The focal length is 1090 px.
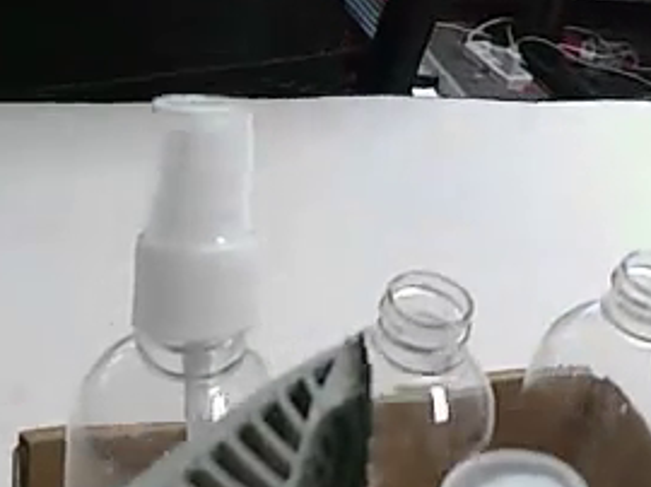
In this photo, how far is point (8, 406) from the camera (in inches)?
14.89

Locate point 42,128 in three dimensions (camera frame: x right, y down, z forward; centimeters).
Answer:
(-12.0, -4.9, 48.0)

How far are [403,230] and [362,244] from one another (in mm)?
23

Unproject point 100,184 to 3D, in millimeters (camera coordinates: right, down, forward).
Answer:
(-92, -25, 465)

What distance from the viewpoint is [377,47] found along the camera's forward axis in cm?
63.5

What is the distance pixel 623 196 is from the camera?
53.3cm

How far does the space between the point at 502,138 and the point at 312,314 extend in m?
0.168

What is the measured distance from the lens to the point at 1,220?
439 mm

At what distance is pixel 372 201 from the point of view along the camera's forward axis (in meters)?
0.496

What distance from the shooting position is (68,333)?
1.330 feet

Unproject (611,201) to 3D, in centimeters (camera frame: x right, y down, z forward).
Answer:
(14.0, -2.0, 52.8)

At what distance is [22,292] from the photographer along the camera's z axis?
16.37 inches

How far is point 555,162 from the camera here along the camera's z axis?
544 mm

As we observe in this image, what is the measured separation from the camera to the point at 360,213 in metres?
0.489
